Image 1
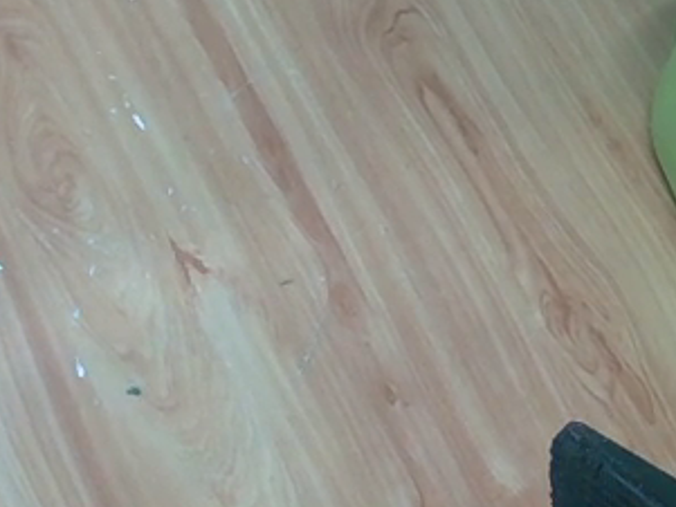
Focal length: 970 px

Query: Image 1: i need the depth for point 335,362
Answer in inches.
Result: about 17.6 inches
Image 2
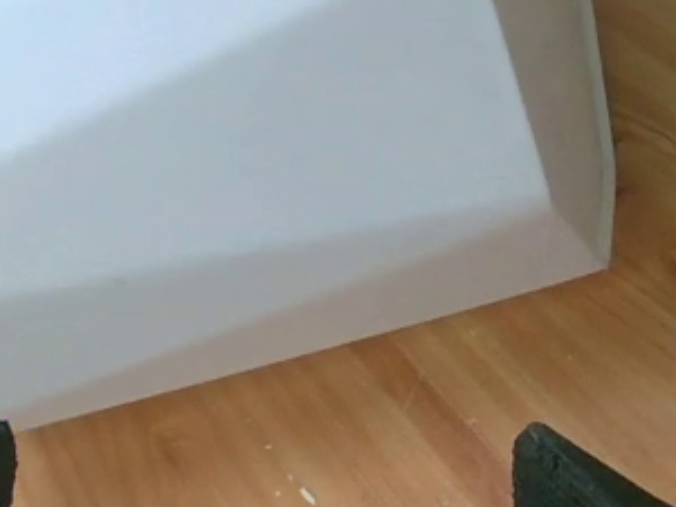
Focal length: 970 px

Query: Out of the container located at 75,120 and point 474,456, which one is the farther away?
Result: point 474,456
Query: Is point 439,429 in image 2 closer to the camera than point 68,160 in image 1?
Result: yes
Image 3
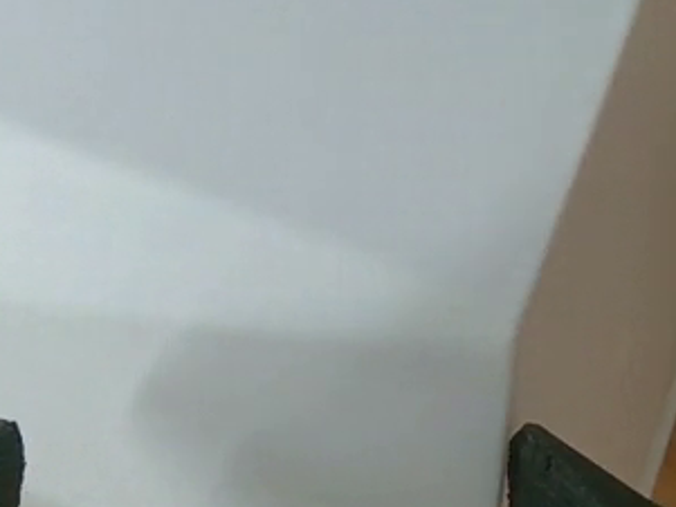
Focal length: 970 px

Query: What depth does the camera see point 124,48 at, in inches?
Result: about 7.2 inches
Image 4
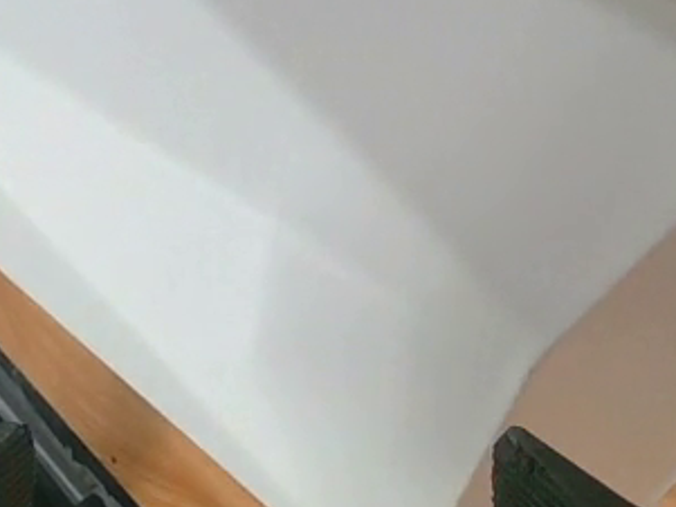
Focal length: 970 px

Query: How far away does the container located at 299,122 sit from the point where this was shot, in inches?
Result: about 6.1 inches
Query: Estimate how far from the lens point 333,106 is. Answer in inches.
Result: about 6.0 inches
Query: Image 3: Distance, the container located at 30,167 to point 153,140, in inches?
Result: about 1.0 inches
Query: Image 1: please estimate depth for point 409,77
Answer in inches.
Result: about 20.2 inches
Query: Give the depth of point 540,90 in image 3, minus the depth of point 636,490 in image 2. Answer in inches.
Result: 2.0 inches
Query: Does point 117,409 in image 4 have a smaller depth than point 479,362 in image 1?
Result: no
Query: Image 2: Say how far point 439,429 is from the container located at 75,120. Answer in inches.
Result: about 6.7 inches
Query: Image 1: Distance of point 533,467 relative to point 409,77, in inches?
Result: about 8.2 inches
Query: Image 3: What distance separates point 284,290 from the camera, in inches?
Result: about 6.1 inches
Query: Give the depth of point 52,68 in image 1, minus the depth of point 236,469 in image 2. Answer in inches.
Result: 4.1 inches
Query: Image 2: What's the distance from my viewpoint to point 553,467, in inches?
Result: about 5.0 inches
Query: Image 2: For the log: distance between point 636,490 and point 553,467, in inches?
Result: about 0.6 inches
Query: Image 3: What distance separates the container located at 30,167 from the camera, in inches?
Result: about 7.0 inches
